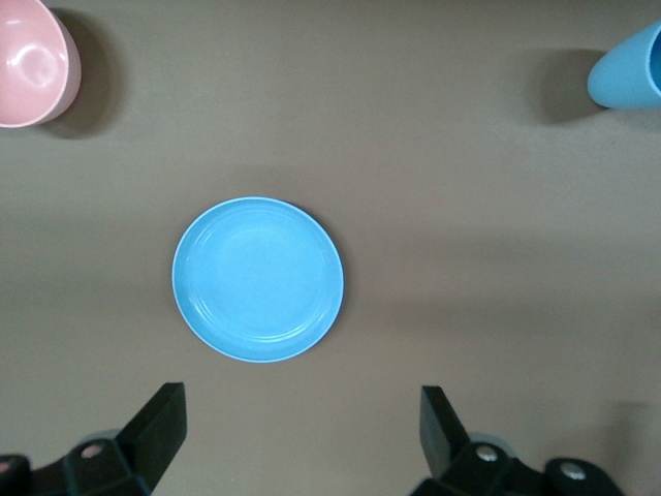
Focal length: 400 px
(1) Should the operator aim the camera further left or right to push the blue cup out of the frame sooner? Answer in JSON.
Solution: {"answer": "left"}
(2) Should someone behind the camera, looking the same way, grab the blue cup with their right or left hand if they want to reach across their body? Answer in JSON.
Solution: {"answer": "left"}
